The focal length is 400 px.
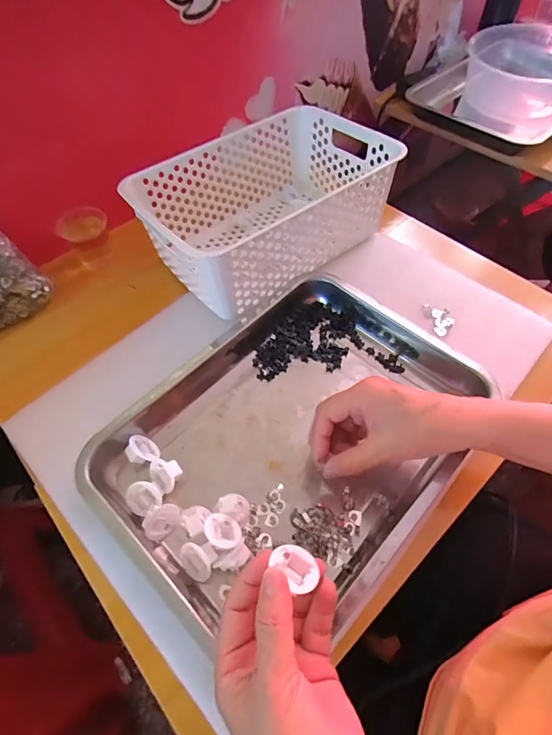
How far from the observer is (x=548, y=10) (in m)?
0.873

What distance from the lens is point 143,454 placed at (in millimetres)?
403

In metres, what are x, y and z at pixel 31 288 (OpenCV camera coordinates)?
(-0.319, -0.104, 0.524)

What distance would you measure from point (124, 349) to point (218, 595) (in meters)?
0.304

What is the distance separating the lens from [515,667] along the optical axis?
0.963 feet

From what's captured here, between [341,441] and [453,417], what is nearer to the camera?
[453,417]

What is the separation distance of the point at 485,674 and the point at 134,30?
750mm

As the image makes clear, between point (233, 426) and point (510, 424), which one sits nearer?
point (510, 424)

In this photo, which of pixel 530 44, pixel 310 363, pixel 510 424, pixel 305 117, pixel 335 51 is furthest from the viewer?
pixel 530 44

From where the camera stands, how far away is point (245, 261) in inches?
17.78

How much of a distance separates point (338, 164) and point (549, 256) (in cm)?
54.7

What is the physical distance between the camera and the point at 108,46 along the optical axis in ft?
1.602

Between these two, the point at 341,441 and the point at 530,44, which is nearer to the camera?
the point at 341,441

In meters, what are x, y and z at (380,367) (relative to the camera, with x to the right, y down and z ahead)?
(0.123, 0.000, 0.473)

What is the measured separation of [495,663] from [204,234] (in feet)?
1.957

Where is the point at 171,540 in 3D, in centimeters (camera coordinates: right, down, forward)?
(-9.8, 16.2, 37.5)

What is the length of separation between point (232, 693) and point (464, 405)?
0.256 m

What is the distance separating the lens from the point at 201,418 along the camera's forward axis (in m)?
0.441

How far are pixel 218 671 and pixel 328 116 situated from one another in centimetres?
65.3

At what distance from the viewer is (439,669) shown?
36.8cm

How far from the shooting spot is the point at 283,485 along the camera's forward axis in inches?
15.51

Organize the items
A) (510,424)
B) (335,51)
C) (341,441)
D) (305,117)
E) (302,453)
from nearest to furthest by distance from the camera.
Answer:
(510,424)
(341,441)
(302,453)
(305,117)
(335,51)

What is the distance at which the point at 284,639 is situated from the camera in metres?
0.232
